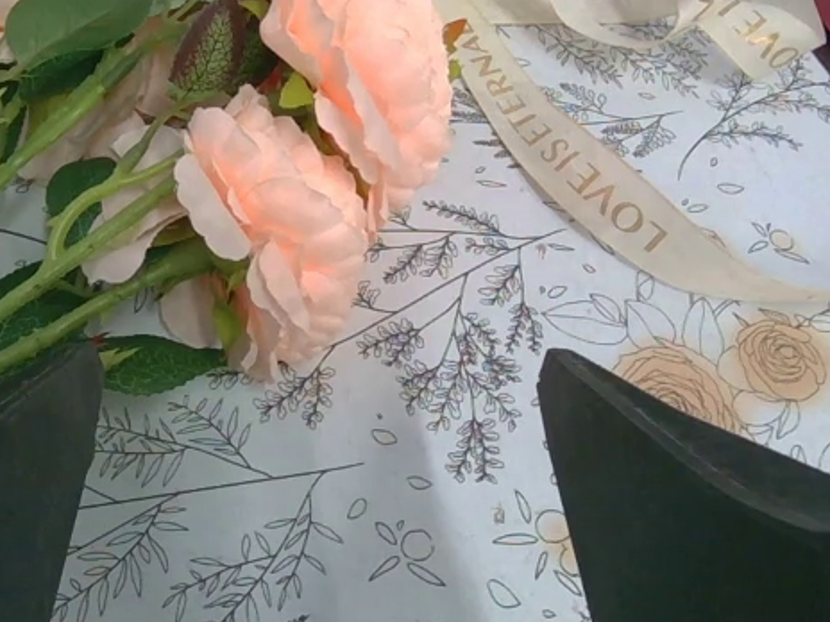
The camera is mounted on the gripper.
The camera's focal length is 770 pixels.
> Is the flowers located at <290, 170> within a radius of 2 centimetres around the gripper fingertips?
nope
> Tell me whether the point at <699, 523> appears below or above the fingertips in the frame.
below
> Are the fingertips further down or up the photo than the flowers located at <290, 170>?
down
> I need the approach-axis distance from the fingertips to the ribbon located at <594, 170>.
approximately 11.0 centimetres
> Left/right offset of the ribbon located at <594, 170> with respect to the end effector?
8.9 centimetres to the right
